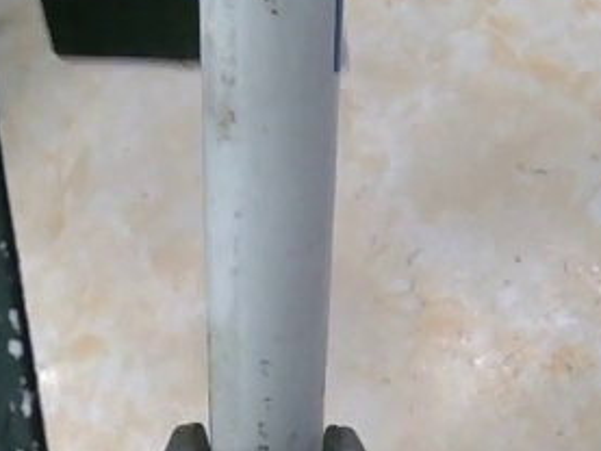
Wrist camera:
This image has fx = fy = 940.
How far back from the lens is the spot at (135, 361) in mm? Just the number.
390
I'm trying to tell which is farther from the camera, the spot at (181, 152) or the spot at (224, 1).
spot at (181, 152)
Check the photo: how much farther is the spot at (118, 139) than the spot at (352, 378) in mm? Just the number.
132
